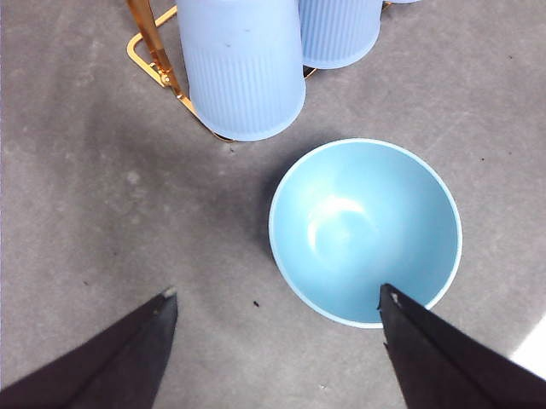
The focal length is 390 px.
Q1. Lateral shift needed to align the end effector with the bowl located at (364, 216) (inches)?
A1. right: 2.6in

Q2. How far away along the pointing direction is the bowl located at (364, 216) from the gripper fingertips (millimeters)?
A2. around 175mm

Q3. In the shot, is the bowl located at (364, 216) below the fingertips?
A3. no

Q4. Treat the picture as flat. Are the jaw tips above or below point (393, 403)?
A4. above

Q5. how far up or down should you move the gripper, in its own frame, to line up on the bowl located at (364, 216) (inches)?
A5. down: 1.7in

